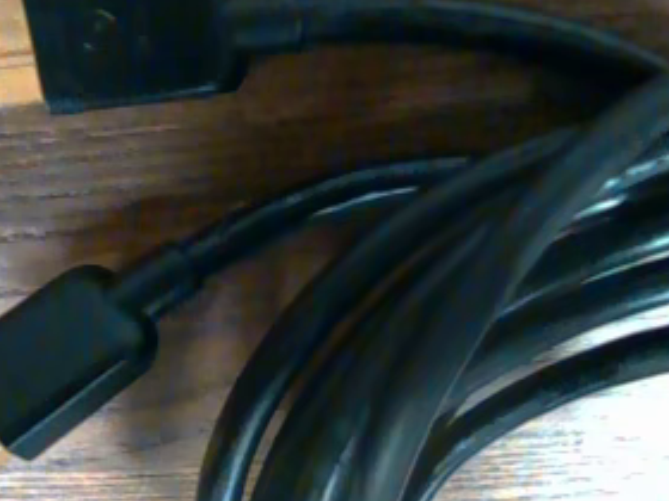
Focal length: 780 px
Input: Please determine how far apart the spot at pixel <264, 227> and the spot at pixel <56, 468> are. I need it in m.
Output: ~0.049 metres
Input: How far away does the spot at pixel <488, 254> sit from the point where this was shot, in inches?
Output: 3.0 inches or so.
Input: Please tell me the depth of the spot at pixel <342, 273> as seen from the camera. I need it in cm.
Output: The spot at pixel <342, 273> sits about 9.0 centimetres away.
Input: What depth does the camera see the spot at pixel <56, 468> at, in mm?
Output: It's 113 millimetres away.
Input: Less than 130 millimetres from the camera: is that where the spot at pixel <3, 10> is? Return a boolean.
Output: true
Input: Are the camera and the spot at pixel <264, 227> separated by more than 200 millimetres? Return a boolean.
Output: false
